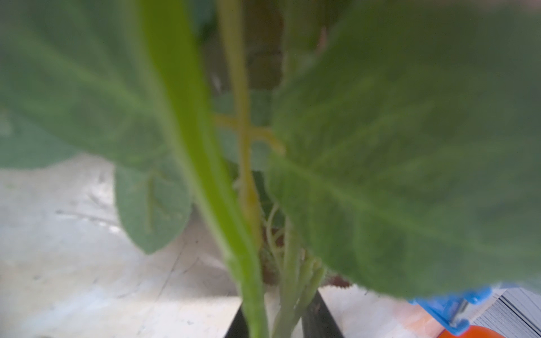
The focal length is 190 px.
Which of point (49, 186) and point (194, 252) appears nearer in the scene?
point (49, 186)

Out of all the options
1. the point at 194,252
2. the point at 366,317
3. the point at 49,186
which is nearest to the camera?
the point at 49,186

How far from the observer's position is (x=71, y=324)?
0.211 feet

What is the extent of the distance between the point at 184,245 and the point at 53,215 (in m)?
0.035

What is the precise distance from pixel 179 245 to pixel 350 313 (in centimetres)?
13.8

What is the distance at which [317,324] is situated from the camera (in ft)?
0.229

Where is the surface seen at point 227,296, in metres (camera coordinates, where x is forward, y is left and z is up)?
(0.087, 0.021, -0.054)

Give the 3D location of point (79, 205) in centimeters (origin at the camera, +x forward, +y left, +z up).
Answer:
(5.0, 5.2, -0.8)

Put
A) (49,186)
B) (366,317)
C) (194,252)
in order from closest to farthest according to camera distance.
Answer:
(49,186) < (194,252) < (366,317)

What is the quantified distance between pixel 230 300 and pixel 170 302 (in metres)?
0.026

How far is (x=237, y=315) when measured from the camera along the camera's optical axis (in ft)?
0.255

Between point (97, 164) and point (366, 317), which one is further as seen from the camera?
point (366, 317)

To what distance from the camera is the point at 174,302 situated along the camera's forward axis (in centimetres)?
7.7

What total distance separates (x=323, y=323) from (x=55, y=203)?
8.8 cm

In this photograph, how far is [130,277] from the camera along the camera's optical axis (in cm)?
6.5

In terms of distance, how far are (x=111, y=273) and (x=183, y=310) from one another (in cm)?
3.4

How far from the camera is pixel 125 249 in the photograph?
60 mm

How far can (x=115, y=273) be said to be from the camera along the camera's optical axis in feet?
0.205

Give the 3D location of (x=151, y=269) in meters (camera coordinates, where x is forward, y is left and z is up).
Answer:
(0.067, 0.043, -0.032)

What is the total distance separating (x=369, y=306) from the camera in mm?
149

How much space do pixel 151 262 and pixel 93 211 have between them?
25mm

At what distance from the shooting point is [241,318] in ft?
0.250

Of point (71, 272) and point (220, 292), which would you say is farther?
point (220, 292)
